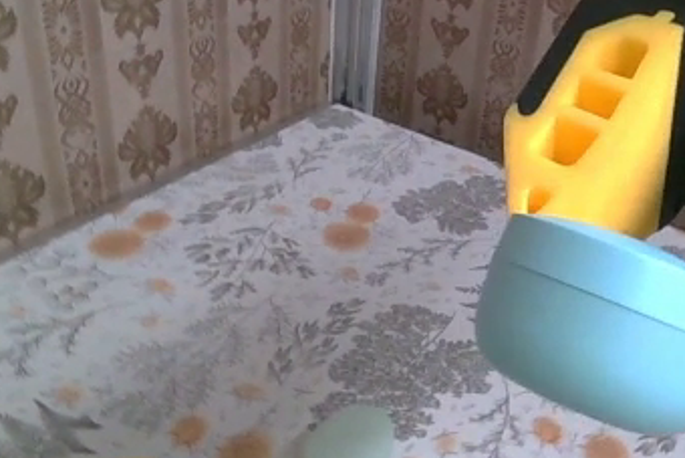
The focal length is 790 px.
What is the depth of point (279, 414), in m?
0.487
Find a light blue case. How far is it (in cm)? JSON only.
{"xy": [599, 321], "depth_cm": 10.8}
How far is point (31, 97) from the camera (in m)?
0.600
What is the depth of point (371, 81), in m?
0.934
